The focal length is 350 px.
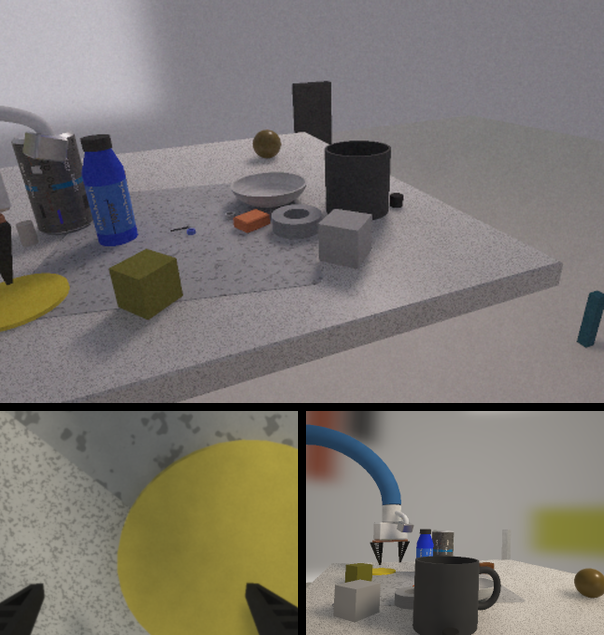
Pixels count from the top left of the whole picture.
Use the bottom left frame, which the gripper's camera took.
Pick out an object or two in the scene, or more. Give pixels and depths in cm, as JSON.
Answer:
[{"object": "coaster", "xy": [237, 541], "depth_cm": 12.2}]

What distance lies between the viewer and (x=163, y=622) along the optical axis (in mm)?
135

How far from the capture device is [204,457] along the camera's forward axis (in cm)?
11.1

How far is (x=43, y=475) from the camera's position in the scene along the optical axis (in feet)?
0.39

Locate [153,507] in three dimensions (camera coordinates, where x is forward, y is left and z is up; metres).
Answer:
(0.117, -0.001, 0.005)

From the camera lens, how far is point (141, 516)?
119mm

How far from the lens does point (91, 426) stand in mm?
111

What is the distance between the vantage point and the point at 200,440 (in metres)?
0.11

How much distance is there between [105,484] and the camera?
119 millimetres

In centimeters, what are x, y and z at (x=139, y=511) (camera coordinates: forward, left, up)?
(11.8, 0.3, 0.4)

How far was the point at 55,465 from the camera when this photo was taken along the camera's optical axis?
0.12 m
